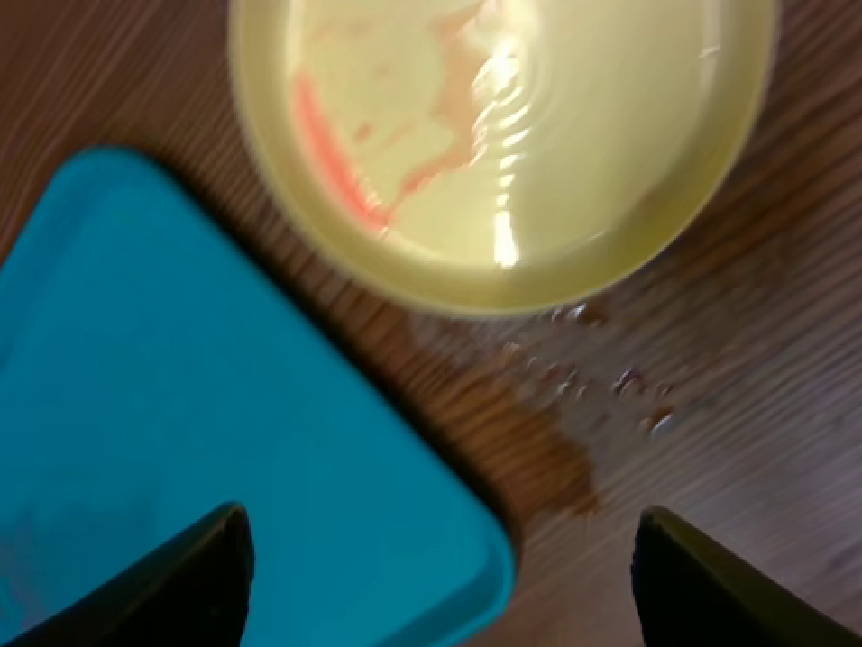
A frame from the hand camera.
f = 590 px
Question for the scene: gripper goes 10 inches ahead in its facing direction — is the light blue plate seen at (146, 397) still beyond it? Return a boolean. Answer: false
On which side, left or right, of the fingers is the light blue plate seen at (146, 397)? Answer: left
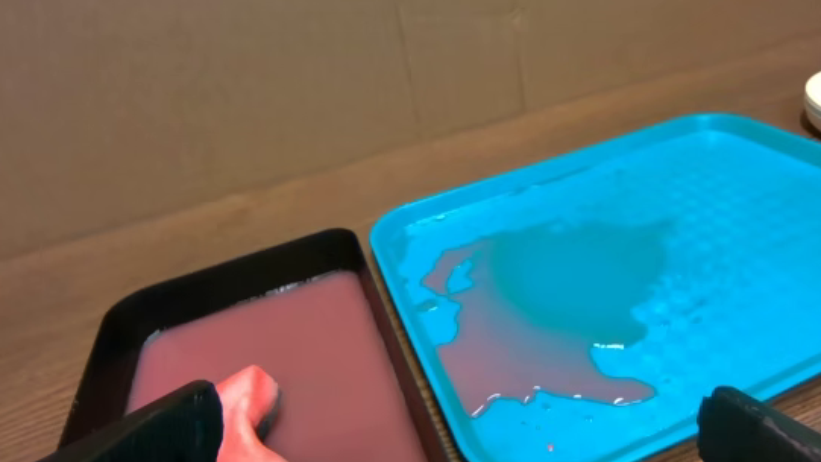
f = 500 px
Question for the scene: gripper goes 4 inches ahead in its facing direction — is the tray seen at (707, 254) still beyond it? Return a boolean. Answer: true
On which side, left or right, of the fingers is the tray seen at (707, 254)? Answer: right
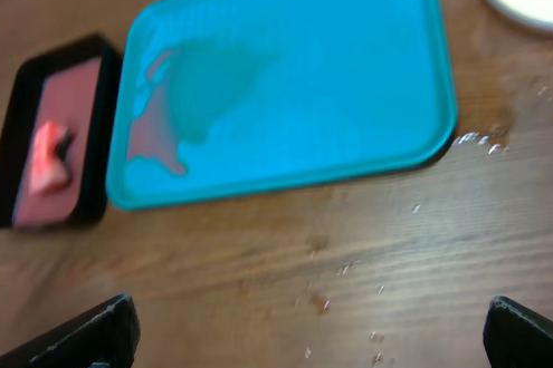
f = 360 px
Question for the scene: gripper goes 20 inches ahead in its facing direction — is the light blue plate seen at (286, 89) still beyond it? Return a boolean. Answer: false
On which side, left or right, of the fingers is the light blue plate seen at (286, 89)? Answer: left
